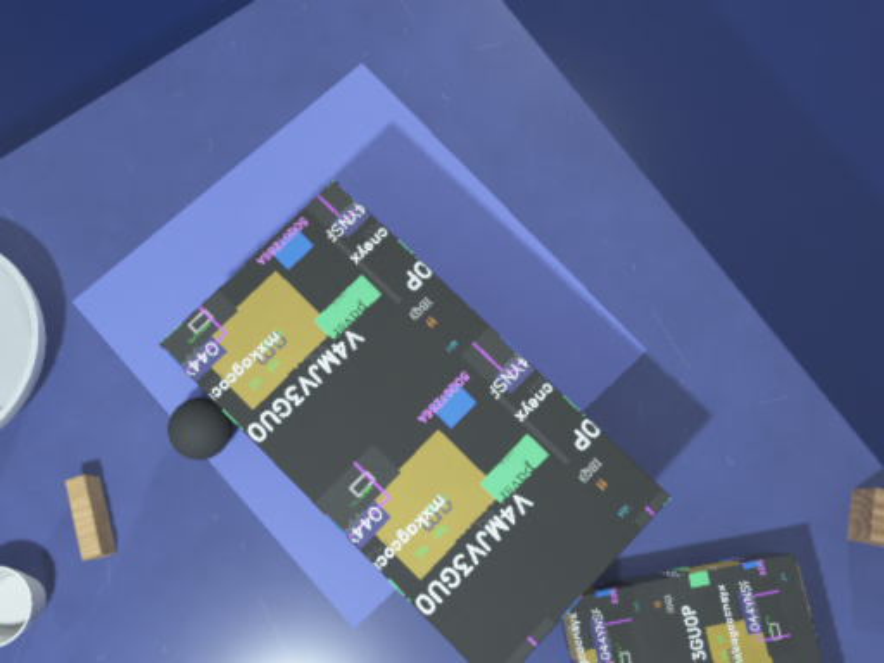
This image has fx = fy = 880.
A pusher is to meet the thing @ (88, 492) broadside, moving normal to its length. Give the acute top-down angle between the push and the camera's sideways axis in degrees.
About 19°
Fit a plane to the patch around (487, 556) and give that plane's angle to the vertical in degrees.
About 90°
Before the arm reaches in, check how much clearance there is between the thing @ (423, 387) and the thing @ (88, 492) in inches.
About 4in
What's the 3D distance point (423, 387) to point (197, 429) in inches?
About 6in
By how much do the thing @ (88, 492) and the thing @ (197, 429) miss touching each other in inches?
About 2in
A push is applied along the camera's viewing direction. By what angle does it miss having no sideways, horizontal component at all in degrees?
About 12°
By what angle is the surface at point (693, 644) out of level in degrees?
About 0°
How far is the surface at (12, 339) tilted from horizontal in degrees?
About 0°
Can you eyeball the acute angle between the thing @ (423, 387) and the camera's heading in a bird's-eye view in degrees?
About 48°
